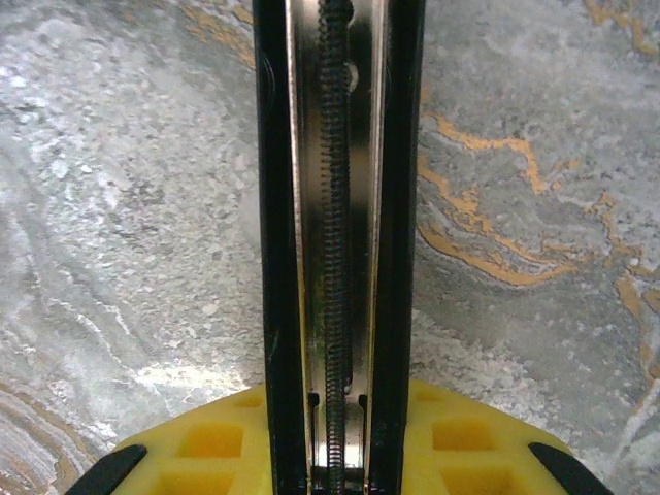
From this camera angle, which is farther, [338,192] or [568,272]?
[568,272]

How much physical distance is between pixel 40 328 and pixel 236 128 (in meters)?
0.072

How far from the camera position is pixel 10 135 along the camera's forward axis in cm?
8.8

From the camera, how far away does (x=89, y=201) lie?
0.297ft

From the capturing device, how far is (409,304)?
0.061 metres

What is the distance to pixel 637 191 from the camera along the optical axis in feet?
0.266

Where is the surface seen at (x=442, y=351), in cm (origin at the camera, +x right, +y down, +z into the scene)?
(2.6, 2.4, 9.4)

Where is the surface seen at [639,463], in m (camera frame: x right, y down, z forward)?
(0.075, 0.053, 0.098)

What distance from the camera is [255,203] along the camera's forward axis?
0.288ft

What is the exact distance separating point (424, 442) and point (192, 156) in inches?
2.81

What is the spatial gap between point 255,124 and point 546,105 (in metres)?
0.058

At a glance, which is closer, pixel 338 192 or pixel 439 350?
pixel 338 192

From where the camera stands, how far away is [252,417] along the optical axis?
0.073 metres

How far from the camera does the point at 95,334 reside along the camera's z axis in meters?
0.100

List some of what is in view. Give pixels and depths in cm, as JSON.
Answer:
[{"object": "stapler", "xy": [335, 155], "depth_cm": 5.6}]

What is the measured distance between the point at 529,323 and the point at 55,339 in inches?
4.54

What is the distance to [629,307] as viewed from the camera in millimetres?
88
